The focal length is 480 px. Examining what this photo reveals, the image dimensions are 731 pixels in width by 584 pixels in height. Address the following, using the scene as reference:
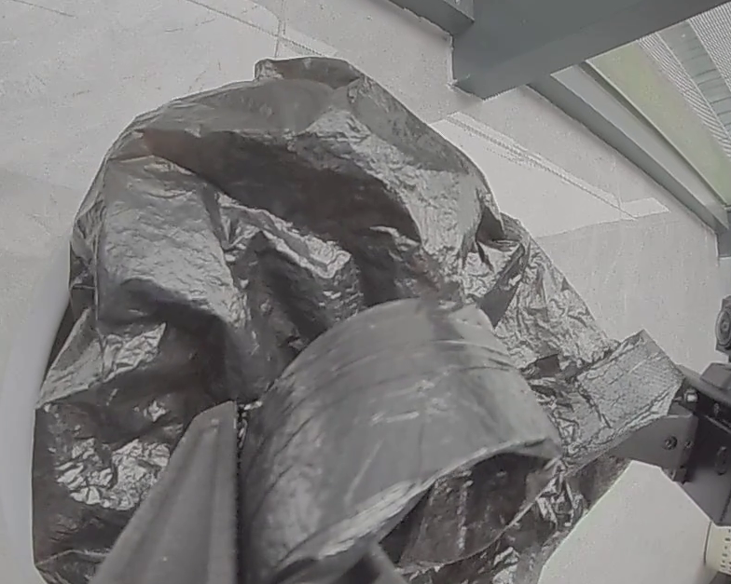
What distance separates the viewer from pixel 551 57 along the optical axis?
1.706 feet

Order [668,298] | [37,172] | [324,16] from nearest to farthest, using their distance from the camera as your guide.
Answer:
[37,172]
[324,16]
[668,298]

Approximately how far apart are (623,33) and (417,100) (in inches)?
9.74

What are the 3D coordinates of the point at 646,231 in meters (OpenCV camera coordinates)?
(0.634, -0.105, 1.051)

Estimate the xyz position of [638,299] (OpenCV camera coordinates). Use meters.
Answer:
(0.571, 0.038, 1.002)

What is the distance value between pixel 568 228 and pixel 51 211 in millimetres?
746

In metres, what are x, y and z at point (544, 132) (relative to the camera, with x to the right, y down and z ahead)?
(0.299, -0.241, 0.754)

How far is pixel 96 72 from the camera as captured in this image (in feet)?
1.018

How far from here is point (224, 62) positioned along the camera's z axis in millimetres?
387

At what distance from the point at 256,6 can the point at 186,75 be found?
115 mm

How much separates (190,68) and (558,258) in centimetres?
63.6

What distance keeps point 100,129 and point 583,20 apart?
497 mm

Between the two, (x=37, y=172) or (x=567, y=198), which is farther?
(x=567, y=198)

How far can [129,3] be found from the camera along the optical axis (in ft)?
1.057

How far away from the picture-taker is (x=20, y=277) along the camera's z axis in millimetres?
286

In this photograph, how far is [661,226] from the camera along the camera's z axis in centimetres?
113.0

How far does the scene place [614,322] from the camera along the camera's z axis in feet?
2.998

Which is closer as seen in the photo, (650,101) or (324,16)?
(324,16)

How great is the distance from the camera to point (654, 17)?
16.88 inches

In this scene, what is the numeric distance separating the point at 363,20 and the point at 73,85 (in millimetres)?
342

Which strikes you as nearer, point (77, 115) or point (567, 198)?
point (77, 115)

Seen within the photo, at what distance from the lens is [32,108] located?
280 millimetres

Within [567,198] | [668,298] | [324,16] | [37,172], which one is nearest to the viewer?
[37,172]
